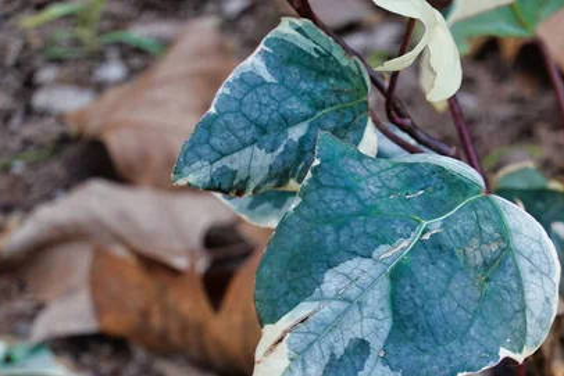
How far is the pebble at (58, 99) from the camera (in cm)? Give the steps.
Edges: (30, 99), (93, 99)
Actual size ≈ 3.3 cm
Size in the image = 93 − 30 = 63 px
Focal length ≈ 2580 px
Distance = focal length × actual size ÷ size in the image = 2580 × 3.3 ÷ 63 = 135.1 cm
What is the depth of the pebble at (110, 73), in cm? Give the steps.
Edges: (93, 72), (128, 72)
Actual size ≈ 1.9 cm
Size in the image = 128 − 93 = 35 px
Distance = focal length × actual size ÷ size in the image = 2580 × 1.9 ÷ 35 = 140.1 cm
